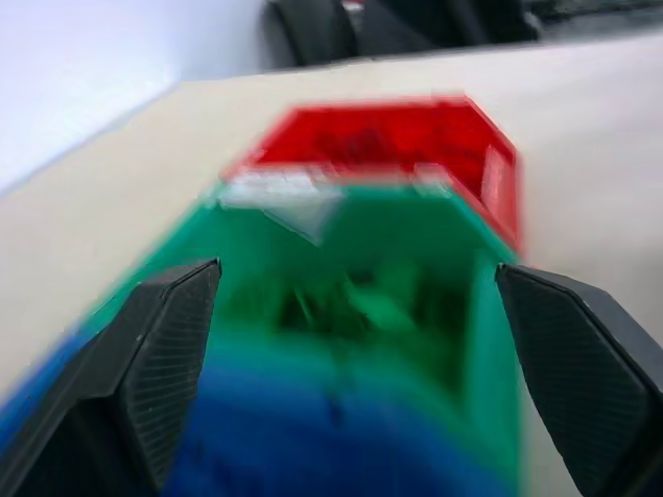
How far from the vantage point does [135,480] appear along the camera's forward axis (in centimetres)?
6.4

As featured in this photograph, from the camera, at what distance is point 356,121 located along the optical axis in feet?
1.073

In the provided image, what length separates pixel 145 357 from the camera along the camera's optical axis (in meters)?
0.063

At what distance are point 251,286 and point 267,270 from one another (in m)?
0.014

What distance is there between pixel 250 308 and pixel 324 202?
0.246 feet

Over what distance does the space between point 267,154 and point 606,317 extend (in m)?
0.281

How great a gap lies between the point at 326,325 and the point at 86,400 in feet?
0.569

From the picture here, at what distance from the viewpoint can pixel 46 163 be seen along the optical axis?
0.554 meters

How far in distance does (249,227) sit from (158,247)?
0.171 feet

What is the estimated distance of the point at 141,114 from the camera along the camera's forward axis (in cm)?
70.8

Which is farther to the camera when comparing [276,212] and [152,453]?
[276,212]

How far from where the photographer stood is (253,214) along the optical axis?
0.781 feet

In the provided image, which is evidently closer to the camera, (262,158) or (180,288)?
(180,288)

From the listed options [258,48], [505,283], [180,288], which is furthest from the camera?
[258,48]

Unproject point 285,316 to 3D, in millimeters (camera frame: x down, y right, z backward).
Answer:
(39, -26, -235)

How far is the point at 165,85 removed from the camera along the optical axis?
72.1cm

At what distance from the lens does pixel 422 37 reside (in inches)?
32.38

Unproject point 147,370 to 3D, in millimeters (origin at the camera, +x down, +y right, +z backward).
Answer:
(19, -28, -63)

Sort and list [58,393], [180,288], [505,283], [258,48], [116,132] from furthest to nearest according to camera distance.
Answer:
[258,48]
[116,132]
[505,283]
[180,288]
[58,393]

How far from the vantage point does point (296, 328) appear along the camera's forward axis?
22.8 centimetres

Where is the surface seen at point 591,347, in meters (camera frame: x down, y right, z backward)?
(0.016, 0.043, -0.067)

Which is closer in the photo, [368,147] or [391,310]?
[391,310]

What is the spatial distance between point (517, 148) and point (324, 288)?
0.244 m
